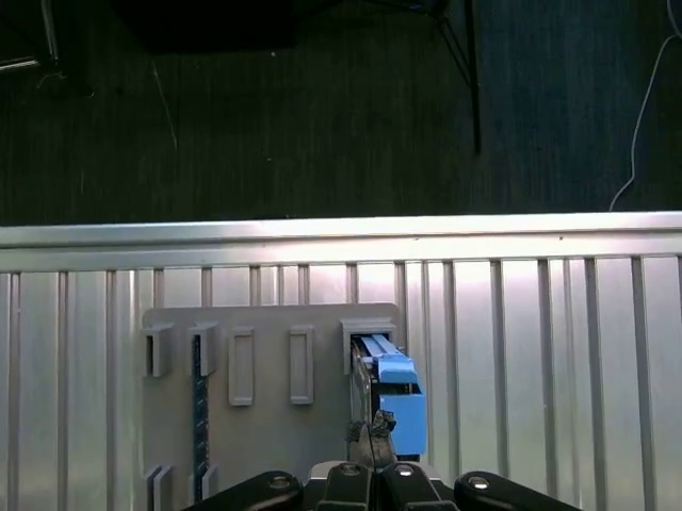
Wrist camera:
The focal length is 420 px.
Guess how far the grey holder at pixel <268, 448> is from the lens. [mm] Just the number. 329
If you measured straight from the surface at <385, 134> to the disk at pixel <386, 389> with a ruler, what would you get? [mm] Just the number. 1081
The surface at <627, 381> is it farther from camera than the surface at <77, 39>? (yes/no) No
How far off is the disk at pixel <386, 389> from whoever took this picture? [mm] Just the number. 188
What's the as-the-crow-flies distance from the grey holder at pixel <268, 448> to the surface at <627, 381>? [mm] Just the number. 296
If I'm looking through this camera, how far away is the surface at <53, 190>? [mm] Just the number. 1162
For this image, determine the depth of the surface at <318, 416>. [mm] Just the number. 329
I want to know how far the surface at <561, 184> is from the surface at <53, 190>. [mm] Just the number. 1428
